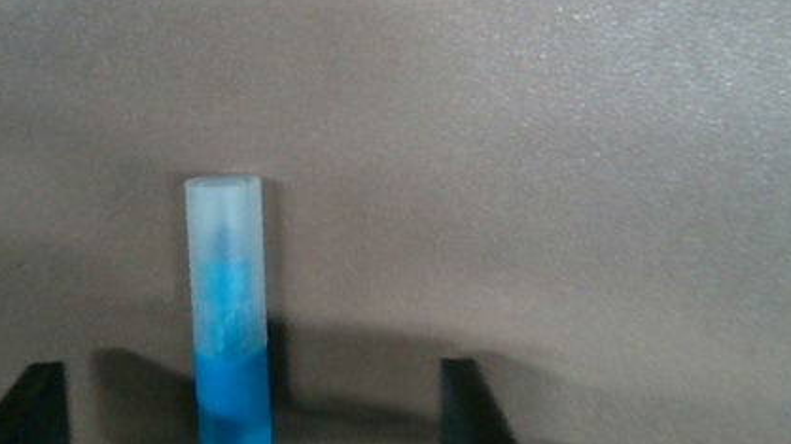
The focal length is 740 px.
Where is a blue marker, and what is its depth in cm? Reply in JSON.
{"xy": [228, 397], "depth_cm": 14.3}
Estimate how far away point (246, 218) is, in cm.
14.6
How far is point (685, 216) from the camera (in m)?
0.145
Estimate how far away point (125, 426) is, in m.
0.158
